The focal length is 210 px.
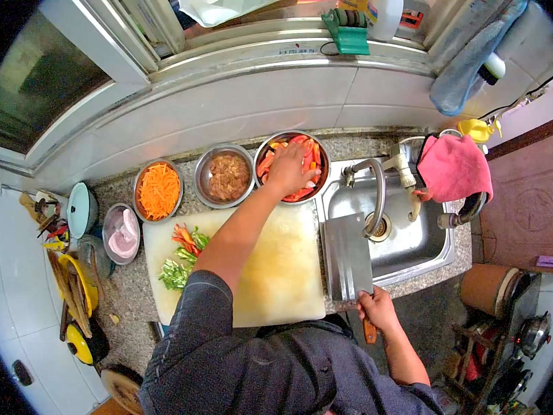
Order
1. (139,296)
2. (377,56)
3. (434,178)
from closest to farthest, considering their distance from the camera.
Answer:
(377,56)
(434,178)
(139,296)

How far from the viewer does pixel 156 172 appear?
0.604 meters

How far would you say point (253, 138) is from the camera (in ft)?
1.950

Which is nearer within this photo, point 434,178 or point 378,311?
point 378,311

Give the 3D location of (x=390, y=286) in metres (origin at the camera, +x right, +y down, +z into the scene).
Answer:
(0.355, 0.248, 0.562)

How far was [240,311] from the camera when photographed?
54.4cm

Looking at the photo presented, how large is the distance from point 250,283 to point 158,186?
15.58 inches

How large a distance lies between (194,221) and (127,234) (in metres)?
0.277

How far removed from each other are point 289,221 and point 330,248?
0.136m

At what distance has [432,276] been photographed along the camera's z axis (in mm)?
556

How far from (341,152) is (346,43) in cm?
39.1

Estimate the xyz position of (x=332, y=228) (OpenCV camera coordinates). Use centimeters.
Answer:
(14.2, 5.4, 52.3)

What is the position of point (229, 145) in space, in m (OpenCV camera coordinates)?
(-0.135, -0.175, 0.577)

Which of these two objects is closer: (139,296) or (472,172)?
(472,172)

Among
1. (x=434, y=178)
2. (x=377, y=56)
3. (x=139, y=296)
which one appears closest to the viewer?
(x=377, y=56)

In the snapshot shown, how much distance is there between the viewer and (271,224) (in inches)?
22.93

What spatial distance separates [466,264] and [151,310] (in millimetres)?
1188

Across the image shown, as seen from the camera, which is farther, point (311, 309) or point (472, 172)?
point (311, 309)

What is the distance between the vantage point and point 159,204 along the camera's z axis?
58.4 centimetres

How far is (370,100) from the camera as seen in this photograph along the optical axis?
0.573m

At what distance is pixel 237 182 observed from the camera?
60.5 cm

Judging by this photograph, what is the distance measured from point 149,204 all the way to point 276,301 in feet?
1.575

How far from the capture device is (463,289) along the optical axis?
120.0 centimetres
